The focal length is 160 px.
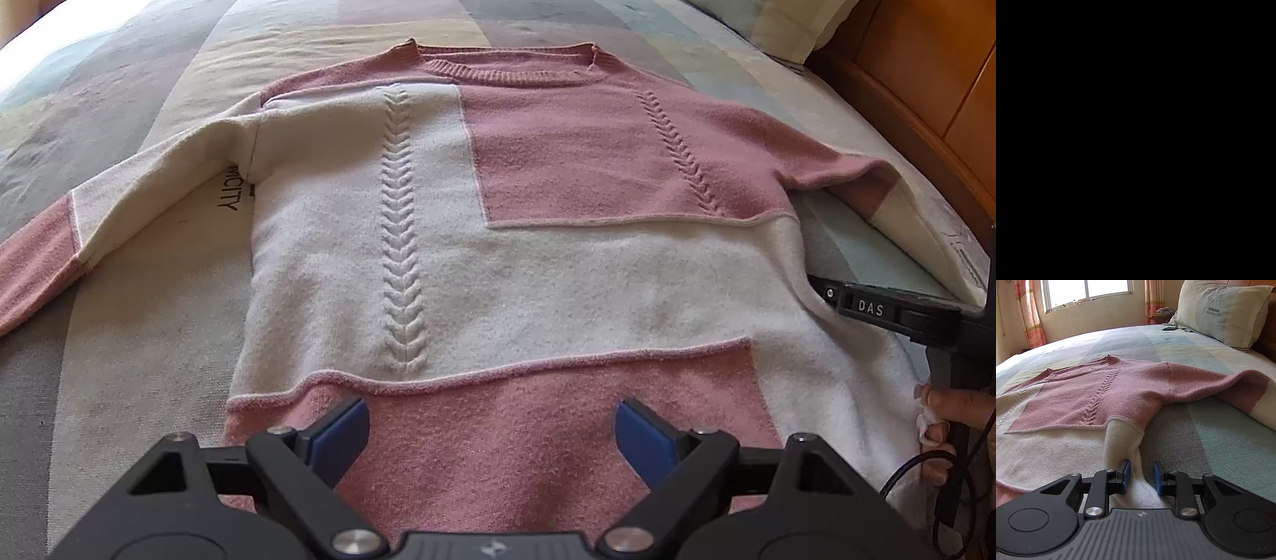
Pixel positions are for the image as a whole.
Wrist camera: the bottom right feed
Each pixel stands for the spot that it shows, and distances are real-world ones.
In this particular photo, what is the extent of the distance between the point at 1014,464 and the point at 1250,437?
1.029 feet

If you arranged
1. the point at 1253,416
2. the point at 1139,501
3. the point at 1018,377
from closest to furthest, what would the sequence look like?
the point at 1139,501, the point at 1253,416, the point at 1018,377

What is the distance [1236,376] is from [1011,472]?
327mm

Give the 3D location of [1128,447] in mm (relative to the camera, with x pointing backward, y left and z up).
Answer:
(-148, 7, -25)

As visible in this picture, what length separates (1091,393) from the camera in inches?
10.93

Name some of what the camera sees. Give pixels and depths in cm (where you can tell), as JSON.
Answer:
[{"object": "window", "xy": [1087, 293]}, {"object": "bed", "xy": [1234, 452], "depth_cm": 15.7}, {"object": "sweater", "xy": [1083, 400], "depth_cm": 26.3}, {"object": "pillow", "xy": [1223, 312], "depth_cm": 49.6}]

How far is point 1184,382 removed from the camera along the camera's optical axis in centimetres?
24.8

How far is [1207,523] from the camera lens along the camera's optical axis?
0.045 m

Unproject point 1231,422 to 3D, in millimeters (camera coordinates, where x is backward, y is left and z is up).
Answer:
(-195, -131, -2)

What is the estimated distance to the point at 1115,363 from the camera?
385 millimetres

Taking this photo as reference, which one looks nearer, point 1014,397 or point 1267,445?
point 1267,445

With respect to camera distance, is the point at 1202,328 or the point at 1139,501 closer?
the point at 1139,501

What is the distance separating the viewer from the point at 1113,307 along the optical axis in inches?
77.34

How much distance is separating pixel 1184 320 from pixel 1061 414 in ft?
3.109

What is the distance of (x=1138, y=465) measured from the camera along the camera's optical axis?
14.0 centimetres

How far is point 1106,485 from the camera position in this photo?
0.256ft

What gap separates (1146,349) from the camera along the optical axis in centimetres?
49.3

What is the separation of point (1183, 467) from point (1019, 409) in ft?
1.110
